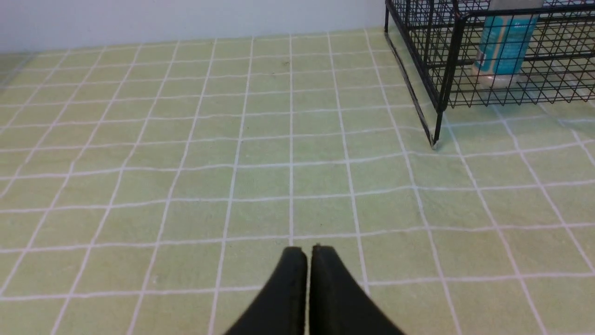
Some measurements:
**Question:** Is the teal jar seen at (504,48) less than 20 inches away from where the picture was taken? Reply YES or NO.
**Answer:** YES

**Question:** Give me the depth of the surface at (441,302). Give it in inches. Just the number.
**Answer:** 10.0

**Question:** What is the distance between the camera and the surface at (117,210), in inches? Just the number.
**Answer:** 12.9

**Question:** Give the 3D distance separating the surface at (122,190) and the surface at (390,298). Give it in inches. Just the number.
**Answer:** 8.9

**Question:** What's the depth of the surface at (122,190) in this frame, in inches? Just the number.
**Answer:** 13.5

**Question:** Work out whether the surface at (454,100) or the surface at (532,275) is the more distant one.
**Answer:** surface at (454,100)

